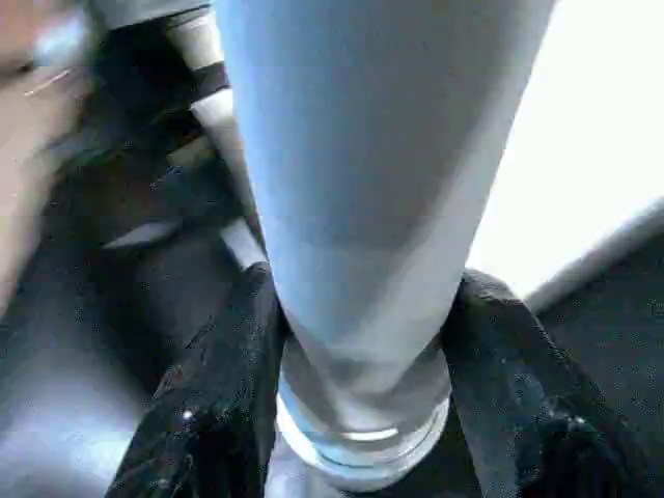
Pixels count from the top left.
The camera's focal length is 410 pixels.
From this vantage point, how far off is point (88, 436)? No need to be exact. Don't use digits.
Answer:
One hundred sixty-three millimetres.
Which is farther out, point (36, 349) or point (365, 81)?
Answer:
Point (36, 349).
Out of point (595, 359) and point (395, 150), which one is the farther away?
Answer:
Point (595, 359).
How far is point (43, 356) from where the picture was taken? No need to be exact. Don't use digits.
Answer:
One hundred eighty-three millimetres.
